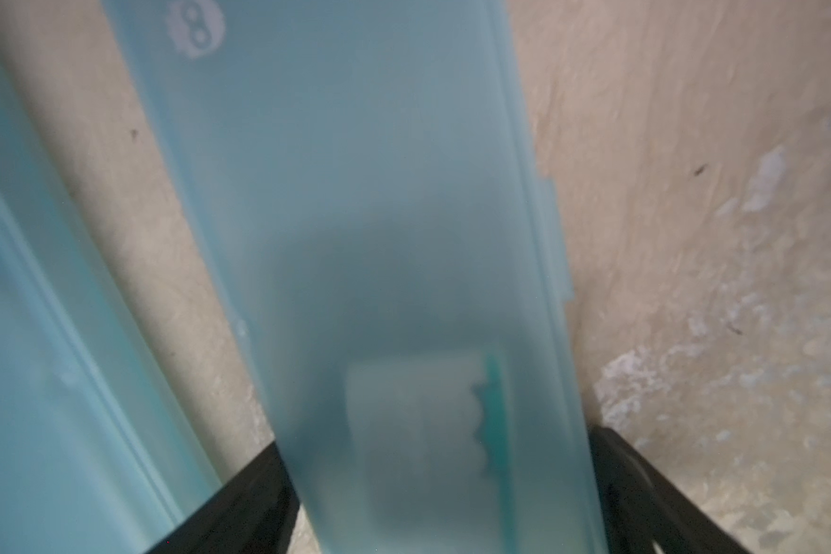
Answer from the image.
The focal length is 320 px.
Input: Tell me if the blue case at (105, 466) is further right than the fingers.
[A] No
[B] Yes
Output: A
